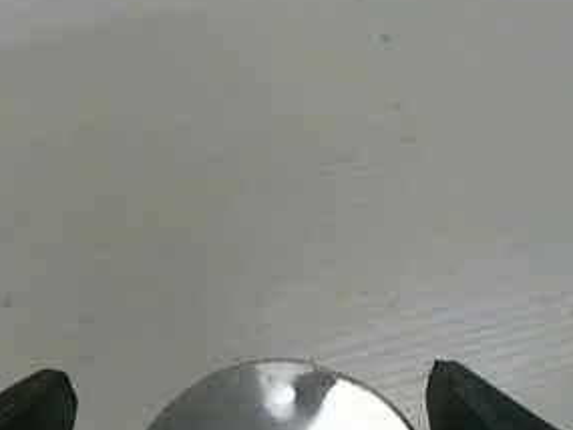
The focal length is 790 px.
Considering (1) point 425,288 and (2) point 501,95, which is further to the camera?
(2) point 501,95

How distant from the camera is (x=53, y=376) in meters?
0.137

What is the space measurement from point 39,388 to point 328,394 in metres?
0.050

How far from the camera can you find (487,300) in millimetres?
298

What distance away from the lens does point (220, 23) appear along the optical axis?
1.143ft

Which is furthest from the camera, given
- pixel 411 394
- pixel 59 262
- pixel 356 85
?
pixel 356 85

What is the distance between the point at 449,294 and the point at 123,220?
131mm

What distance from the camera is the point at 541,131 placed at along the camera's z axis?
32.2 cm

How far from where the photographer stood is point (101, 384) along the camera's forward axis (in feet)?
0.961

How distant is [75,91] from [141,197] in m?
0.058

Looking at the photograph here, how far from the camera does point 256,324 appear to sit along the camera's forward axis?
29.9 cm

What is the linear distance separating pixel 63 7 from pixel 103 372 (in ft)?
0.543

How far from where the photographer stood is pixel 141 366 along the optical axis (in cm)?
29.5

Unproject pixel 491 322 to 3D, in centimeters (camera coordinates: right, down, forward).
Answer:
(7.7, 4.0, 29.5)

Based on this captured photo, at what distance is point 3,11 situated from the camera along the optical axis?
1.168ft

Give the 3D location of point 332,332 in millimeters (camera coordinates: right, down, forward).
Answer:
(17, 44, 296)

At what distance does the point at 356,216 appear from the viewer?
0.313 metres

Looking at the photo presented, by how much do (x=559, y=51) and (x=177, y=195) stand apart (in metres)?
0.169

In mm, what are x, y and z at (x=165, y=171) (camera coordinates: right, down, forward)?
(-49, -17, 324)

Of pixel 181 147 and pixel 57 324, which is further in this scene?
pixel 181 147

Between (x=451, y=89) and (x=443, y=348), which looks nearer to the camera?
(x=443, y=348)

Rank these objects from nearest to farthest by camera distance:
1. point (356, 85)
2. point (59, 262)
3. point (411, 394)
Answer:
point (411, 394), point (59, 262), point (356, 85)

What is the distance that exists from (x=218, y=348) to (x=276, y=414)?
0.526 ft
